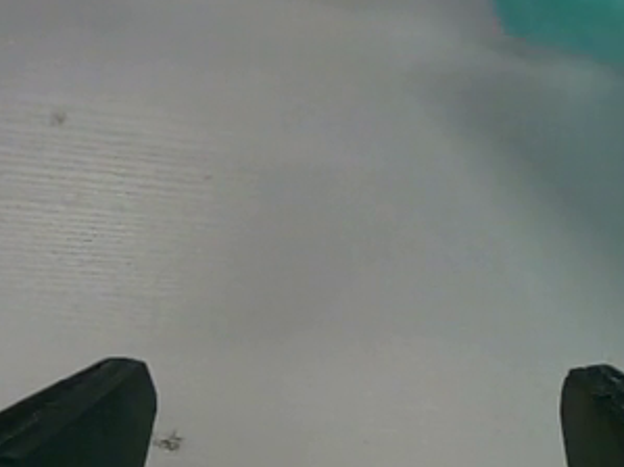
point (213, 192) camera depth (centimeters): 40.9
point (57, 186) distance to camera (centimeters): 39.2
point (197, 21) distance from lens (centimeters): 43.2
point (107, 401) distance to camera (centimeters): 12.9
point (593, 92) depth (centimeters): 48.1
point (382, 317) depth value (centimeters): 41.2
